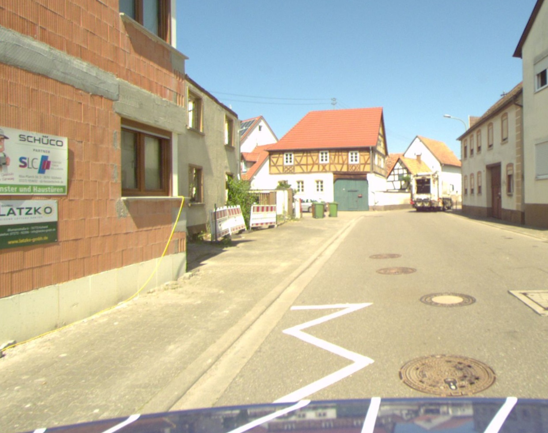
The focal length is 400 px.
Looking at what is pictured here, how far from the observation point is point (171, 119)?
8029mm

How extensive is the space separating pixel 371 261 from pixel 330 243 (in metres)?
3.91

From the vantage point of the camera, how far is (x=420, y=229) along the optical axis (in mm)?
16906

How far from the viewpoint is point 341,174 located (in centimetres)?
4028

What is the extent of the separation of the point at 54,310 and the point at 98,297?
2.30 ft

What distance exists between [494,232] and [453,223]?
5.07m

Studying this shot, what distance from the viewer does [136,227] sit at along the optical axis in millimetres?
7122

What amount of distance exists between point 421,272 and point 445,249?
3.36 m

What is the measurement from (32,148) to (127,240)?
202 cm

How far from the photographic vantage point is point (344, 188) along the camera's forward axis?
132 ft

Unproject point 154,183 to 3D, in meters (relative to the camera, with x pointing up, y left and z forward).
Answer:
(0.62, 2.01, 8.13)

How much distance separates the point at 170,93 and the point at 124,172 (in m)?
1.77

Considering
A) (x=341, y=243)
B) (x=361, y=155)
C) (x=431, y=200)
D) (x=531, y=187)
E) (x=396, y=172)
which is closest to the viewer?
(x=341, y=243)

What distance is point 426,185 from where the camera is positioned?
33.0m

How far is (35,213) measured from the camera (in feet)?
17.8

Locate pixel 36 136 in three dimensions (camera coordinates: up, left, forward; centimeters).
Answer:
(93, 255, 539)

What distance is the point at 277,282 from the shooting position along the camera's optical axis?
8.02 meters

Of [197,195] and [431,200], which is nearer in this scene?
[197,195]

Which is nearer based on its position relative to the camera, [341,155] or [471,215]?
[471,215]

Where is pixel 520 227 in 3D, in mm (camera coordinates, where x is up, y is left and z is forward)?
(-550, -11299, 16312)

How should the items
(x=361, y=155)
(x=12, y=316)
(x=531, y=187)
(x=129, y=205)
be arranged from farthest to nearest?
1. (x=361, y=155)
2. (x=531, y=187)
3. (x=129, y=205)
4. (x=12, y=316)

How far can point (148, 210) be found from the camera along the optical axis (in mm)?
7407

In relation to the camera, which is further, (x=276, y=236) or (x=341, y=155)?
(x=341, y=155)
